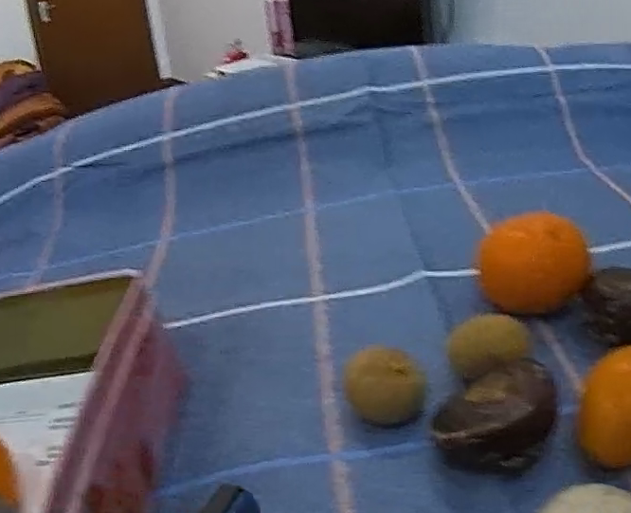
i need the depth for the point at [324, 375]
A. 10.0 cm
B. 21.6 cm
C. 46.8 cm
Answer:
B. 21.6 cm
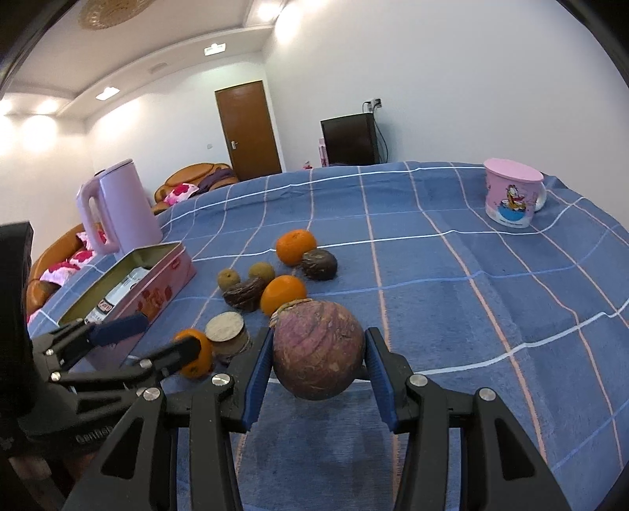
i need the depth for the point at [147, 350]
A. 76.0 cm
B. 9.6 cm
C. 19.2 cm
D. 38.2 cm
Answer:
C. 19.2 cm
